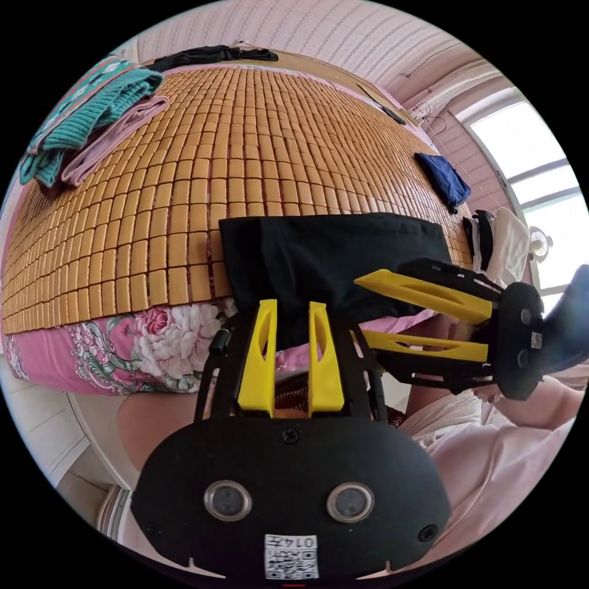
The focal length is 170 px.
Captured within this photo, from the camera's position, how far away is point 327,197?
0.27 m

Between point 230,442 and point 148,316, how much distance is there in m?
0.20

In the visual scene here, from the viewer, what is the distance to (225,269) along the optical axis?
0.20 meters

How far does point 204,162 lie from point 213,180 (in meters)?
0.04

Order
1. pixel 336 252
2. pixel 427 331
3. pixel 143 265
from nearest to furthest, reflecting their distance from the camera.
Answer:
1. pixel 143 265
2. pixel 336 252
3. pixel 427 331

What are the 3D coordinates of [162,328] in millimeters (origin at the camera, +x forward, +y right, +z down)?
(168, -160, 34)

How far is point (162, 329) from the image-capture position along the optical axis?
6.59 inches

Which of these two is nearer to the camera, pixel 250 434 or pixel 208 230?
pixel 250 434

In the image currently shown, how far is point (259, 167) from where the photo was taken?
0.745 feet

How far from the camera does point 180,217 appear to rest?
18.1 centimetres

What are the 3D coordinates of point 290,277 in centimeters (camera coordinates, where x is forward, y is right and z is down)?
(21.7, -0.8, -2.8)

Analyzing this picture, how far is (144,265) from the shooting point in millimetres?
161

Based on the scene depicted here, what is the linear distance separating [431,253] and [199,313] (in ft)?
1.68

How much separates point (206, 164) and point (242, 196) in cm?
8.8

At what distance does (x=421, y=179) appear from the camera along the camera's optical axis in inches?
17.78

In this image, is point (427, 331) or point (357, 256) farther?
point (427, 331)

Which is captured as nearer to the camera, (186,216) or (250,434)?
(250,434)

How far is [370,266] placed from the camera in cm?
26.9

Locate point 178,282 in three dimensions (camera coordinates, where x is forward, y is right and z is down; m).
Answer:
(0.175, -0.140, -0.020)

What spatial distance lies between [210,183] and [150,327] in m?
0.21

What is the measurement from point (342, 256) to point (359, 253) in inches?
1.47

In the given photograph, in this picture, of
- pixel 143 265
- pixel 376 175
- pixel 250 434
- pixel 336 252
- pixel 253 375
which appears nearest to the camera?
pixel 250 434

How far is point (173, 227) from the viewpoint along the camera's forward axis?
17.7 centimetres
